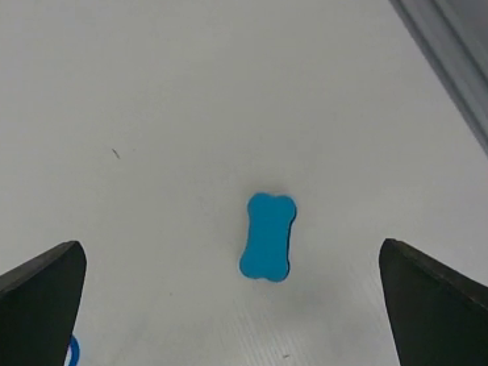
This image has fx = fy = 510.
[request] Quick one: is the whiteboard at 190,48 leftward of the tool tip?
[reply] Yep
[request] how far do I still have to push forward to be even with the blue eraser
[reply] ~178 mm
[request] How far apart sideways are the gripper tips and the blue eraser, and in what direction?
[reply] 33 mm right
